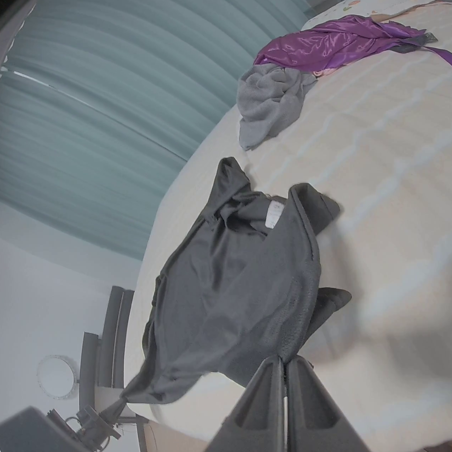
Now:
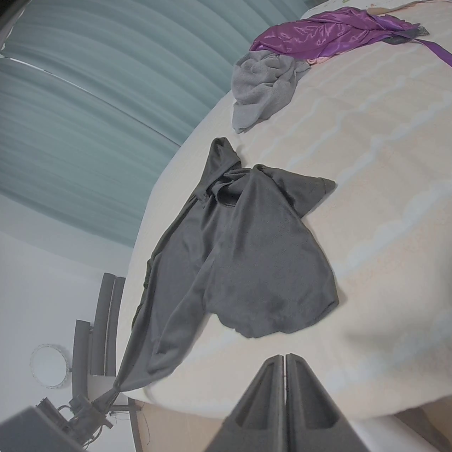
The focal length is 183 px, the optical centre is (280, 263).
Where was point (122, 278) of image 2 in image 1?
[130, 291]
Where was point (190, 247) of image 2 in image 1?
[199, 272]
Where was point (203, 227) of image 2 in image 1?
[212, 253]
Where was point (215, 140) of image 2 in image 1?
[222, 161]
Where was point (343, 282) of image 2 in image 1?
[367, 325]
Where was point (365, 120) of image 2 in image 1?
[384, 139]
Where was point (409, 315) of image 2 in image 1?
[436, 362]
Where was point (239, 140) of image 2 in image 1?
[246, 159]
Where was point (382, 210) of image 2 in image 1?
[409, 246]
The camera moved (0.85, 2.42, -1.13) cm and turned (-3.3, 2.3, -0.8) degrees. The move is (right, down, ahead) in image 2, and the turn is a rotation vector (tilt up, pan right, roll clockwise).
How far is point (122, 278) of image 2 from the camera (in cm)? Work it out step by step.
Match in image 1: (130, 291)
Lens distortion: too large to triangulate
Depth by eye ~ 188.5 cm
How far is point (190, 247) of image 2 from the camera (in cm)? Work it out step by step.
Match in image 1: (199, 272)
Lens distortion: too large to triangulate
Depth by eye ~ 31.3 cm
